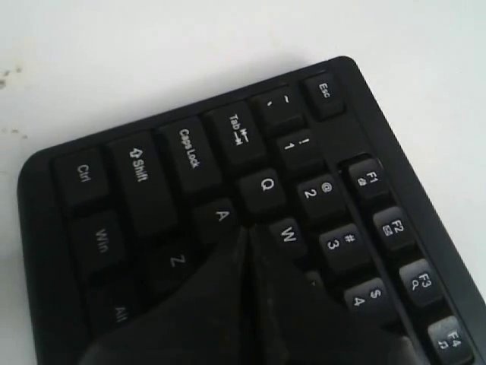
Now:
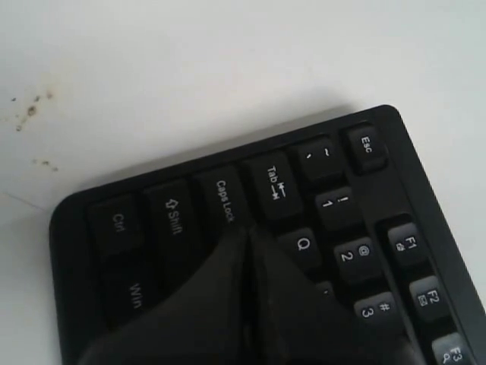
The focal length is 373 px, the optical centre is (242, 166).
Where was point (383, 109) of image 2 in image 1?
[339, 59]
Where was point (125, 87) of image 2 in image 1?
[92, 59]
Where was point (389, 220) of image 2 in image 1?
[351, 160]
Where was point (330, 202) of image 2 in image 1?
[292, 144]
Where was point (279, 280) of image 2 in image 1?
on the gripper
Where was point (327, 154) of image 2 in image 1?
[287, 101]
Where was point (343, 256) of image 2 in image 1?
[307, 193]
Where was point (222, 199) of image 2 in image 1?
[186, 147]
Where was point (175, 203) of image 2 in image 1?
[140, 152]
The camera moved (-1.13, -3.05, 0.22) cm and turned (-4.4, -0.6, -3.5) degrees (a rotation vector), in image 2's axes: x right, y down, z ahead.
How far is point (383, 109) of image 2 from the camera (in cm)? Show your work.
Same point in image 1: (339, 59)
Lens distortion: small
With the camera's turn undone = (339, 59) rotated by (4.4, 0.6, 3.5) degrees = (353, 33)
Disparity in y = 33 - 109 = -76 px
Pixels from centre = 33 - 166 = -133 px
Depth = (focal length · move down - pixels from centre · move ahead) / disparity = (373 · (-3.05) - (-133) · 0.22) / (-76) = (-1137.65 - (-29.26)) / (-76) = -1108.39 / (-76) = 14.6 cm
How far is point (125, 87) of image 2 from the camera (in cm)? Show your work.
Same point in image 1: (92, 59)
Lens distortion: small
With the camera's turn undone = (92, 59) rotated by (4.4, 0.6, 3.5) degrees = (100, 19)
Disparity in y = 19 - 87 = -68 px
Pixels from centre = 19 - 166 = -147 px
Depth = (focal length · move down - pixels from centre · move ahead) / disparity = (373 · (-3.05) - (-147) · 0.22) / (-68) = (-1137.65 - (-32.34)) / (-68) = -1105.31 / (-68) = 16.3 cm
